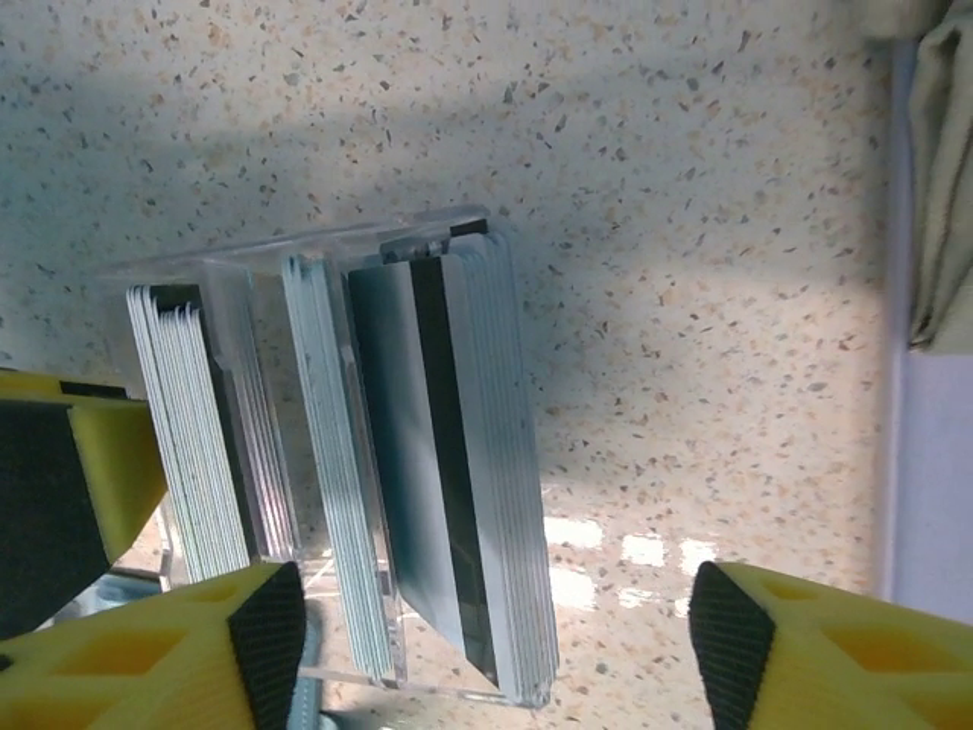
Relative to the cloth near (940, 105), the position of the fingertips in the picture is lower.
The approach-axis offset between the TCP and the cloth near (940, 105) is 7 cm.
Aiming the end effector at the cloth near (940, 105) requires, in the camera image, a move up.
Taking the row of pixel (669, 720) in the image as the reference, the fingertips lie above it.
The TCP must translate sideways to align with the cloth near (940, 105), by 9 cm right.
